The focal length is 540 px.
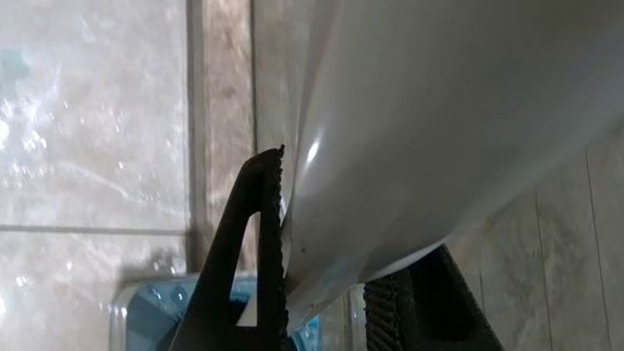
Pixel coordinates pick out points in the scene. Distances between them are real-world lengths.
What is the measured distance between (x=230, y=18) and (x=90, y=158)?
0.532 feet

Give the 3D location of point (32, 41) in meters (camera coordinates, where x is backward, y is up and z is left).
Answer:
(-0.417, 0.109, 0.226)

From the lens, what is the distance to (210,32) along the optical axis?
437 mm

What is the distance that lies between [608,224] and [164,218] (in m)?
0.49

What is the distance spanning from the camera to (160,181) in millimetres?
440

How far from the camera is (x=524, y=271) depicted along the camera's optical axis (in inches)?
21.99

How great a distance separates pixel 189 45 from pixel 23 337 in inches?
10.80

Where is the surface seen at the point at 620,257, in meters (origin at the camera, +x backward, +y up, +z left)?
(-0.619, -0.093, -0.344)

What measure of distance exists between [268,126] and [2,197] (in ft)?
0.70

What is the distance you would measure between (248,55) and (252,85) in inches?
1.04

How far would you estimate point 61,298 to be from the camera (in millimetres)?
387

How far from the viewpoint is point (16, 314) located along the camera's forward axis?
37.1 cm

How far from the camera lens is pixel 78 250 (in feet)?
1.31

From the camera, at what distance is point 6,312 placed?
368 mm

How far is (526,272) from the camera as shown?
1.839ft

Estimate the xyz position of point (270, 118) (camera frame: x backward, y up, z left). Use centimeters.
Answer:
(-44.3, 4.7, 3.5)

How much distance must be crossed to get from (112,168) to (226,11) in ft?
0.53

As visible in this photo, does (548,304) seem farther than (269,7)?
Yes

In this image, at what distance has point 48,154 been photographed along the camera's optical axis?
1.325 ft

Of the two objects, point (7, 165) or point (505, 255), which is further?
point (505, 255)
